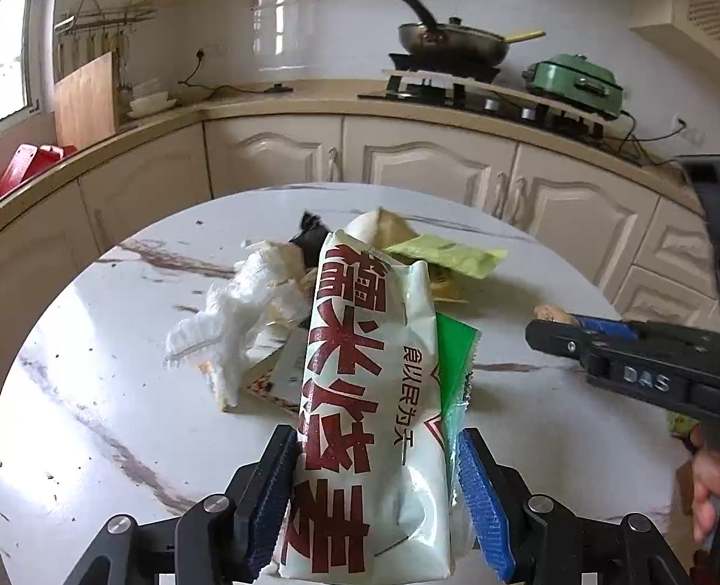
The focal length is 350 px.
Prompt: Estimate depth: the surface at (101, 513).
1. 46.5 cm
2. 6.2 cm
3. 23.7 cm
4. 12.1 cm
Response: 4.

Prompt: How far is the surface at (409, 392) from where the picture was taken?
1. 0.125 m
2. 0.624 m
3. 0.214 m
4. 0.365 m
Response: 1.

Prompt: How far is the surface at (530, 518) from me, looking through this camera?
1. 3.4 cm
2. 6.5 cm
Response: 2.

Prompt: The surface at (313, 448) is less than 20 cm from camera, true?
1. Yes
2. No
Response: 1.

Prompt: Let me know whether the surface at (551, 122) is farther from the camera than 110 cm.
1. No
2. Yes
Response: 1.

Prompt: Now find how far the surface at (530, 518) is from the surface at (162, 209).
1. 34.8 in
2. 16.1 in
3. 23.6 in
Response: 1.

